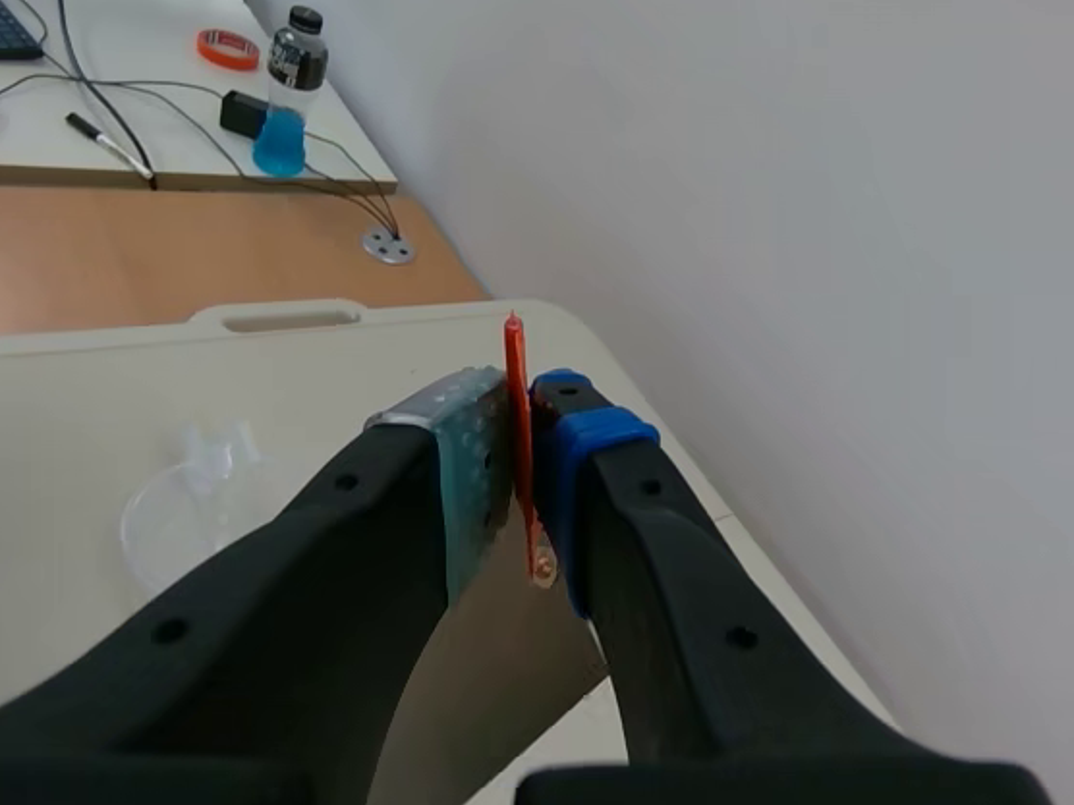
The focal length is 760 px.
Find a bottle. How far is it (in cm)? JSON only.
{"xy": [298, 49], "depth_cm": 92.6}
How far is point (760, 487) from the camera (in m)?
0.783
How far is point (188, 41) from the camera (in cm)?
117.7
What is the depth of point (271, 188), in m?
1.030
